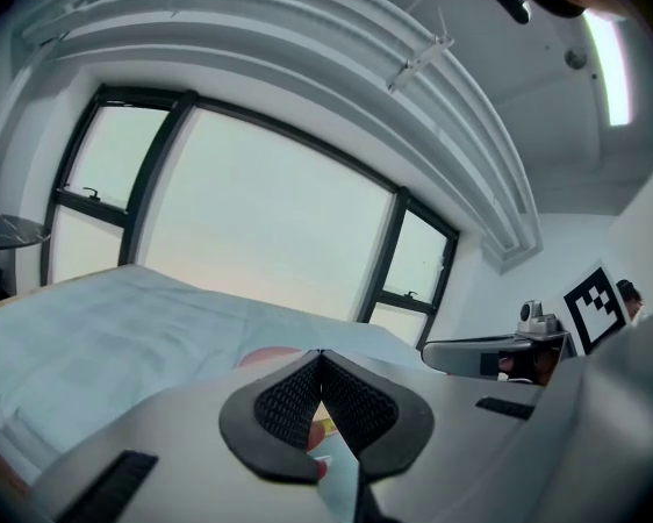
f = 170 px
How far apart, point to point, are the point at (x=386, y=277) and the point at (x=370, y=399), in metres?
Best guess: 1.304 m.
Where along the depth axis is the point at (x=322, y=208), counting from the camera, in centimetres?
Roughly 116.4 cm from the viewpoint.
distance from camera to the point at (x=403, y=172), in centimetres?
Close to 111.3 cm.
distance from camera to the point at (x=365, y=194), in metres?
It's about 1.272 m away.
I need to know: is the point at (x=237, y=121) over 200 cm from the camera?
no
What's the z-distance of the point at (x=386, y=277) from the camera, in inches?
Approximately 50.8 in.
